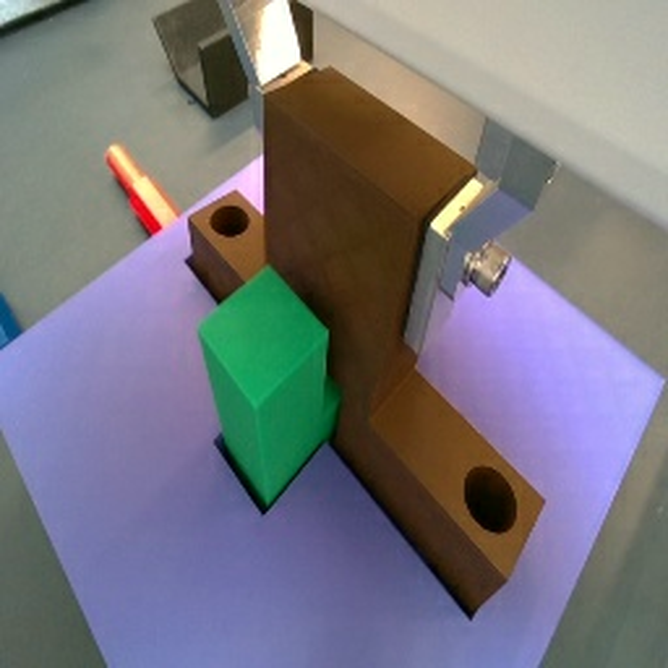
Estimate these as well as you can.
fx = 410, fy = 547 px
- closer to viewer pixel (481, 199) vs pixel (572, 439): pixel (481, 199)
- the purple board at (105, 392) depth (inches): 7
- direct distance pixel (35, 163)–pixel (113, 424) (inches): 10
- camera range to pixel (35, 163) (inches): 13
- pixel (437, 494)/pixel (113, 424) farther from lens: pixel (113, 424)
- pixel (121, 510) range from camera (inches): 6
